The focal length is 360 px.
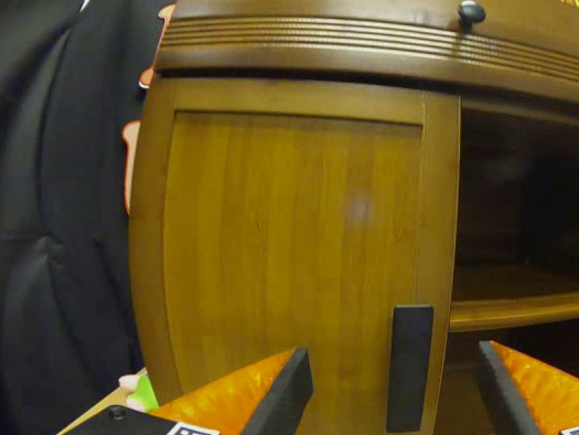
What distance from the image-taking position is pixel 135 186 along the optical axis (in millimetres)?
290

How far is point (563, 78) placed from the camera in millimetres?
238

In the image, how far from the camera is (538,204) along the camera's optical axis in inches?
21.15

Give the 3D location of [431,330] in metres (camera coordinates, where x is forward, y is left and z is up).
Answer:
(0.261, -0.111, -0.109)

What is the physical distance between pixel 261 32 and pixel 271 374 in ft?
0.94

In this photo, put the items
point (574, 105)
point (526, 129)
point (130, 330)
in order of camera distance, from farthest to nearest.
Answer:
point (130, 330) → point (526, 129) → point (574, 105)

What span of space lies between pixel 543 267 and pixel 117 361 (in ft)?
3.65

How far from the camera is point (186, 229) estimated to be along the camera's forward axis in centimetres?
28.8

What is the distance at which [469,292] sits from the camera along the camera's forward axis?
1.303ft

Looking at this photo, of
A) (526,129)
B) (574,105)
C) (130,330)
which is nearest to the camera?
(574,105)

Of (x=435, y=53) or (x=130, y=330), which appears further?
(x=130, y=330)

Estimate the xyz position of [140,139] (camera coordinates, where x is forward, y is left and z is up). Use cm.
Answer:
(28.9, 13.6, 7.3)

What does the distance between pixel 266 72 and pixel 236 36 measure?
1.95 inches

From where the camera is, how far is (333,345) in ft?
0.92

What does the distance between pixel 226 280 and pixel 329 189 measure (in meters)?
0.12

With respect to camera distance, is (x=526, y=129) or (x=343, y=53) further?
(x=526, y=129)

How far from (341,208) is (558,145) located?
1.148 ft

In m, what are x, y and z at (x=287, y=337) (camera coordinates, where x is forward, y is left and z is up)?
(0.285, 0.007, -0.114)

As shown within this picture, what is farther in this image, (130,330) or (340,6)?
(130,330)

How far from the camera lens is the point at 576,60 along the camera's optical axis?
23.5 cm

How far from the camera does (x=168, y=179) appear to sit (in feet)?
0.94

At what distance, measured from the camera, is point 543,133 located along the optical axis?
313 mm

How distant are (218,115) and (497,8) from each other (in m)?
0.29
